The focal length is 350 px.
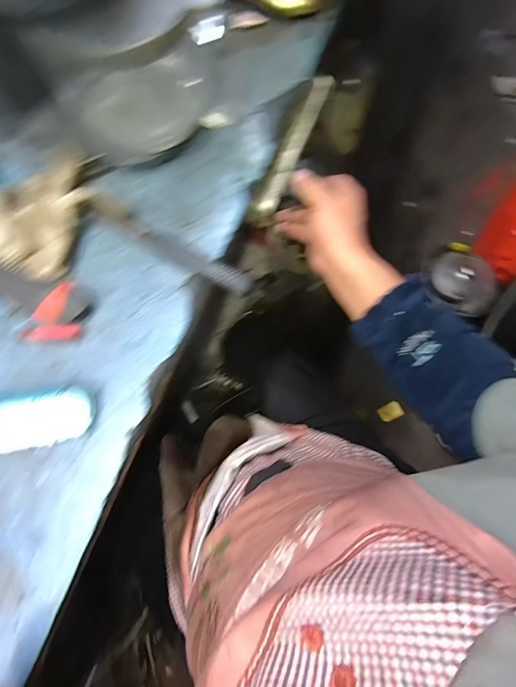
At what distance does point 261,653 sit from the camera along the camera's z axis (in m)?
0.245

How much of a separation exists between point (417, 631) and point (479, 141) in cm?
171.1

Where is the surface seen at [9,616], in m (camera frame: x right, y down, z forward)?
(-0.217, 0.239, 0.303)

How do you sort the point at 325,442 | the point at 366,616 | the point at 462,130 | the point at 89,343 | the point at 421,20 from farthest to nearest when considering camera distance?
the point at 462,130
the point at 421,20
the point at 325,442
the point at 89,343
the point at 366,616

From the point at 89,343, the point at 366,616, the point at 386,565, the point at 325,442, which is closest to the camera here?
the point at 366,616

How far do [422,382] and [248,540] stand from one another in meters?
0.255

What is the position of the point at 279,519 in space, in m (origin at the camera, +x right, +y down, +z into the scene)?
(0.023, 0.186, 0.364)

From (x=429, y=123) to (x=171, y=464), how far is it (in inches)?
66.32

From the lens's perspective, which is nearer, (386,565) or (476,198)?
(386,565)

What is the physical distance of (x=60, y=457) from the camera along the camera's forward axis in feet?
1.095

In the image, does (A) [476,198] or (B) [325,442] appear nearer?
(B) [325,442]

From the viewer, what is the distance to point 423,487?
273mm

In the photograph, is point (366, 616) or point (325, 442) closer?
point (366, 616)

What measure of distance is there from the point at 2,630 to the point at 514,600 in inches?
15.37

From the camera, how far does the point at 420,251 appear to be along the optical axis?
1.246 metres

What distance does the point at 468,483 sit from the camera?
0.262 metres

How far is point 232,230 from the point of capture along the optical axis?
0.384 meters

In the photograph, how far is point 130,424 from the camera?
0.336 meters

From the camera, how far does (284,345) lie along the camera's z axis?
63.2 cm

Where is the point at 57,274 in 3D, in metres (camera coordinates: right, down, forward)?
(-0.210, -0.072, 0.362)

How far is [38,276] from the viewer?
0.357 meters

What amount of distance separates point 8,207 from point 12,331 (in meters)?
0.126

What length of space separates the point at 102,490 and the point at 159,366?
0.126 metres
